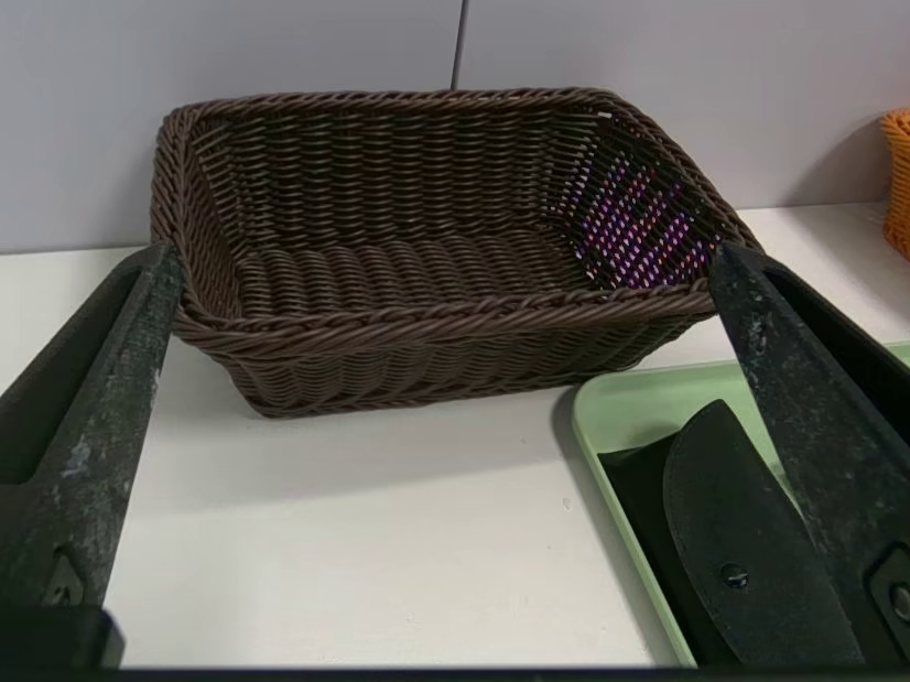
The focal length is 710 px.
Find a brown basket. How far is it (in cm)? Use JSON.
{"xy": [431, 242], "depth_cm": 48.7}
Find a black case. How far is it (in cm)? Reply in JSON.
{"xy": [730, 528], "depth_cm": 30.8}
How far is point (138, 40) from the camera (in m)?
0.39
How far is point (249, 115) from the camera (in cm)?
42.2
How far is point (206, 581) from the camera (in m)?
0.31
